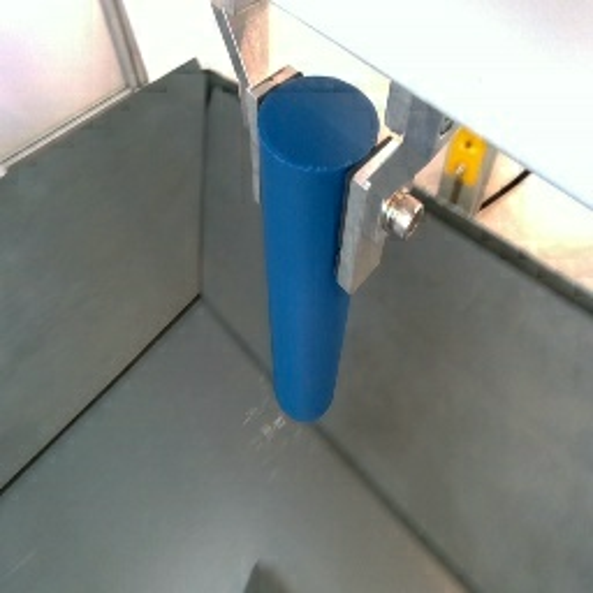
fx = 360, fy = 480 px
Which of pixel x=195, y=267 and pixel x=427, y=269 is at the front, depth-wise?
pixel x=427, y=269
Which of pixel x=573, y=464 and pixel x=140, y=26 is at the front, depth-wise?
pixel x=573, y=464
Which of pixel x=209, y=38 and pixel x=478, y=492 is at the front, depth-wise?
pixel x=478, y=492
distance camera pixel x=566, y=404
11.3 inches
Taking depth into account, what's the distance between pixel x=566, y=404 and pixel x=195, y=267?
16.7 inches
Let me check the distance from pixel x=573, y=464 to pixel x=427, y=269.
6.4 inches
